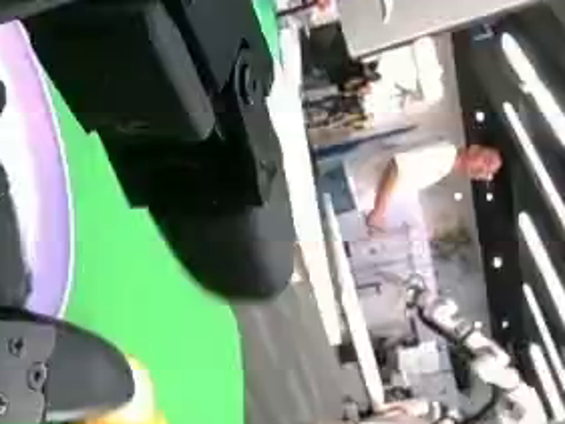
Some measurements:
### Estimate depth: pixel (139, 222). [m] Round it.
0.6 metres

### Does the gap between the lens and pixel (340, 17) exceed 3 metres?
no

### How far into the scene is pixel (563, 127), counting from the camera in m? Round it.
6.0 metres

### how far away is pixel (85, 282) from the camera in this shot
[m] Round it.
0.5 metres

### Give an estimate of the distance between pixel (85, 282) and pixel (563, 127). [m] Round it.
6.0 metres

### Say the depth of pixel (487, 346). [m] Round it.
2.5 metres

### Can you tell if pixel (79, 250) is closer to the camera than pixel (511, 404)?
yes

